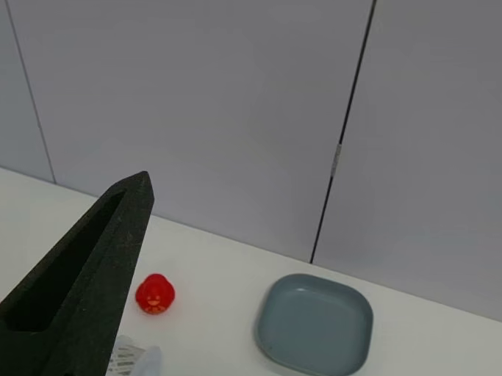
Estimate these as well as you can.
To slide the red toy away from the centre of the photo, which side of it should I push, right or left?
Right
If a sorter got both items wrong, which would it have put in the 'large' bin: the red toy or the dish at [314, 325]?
The red toy
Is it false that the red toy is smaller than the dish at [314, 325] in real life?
No
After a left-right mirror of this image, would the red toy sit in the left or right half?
Right
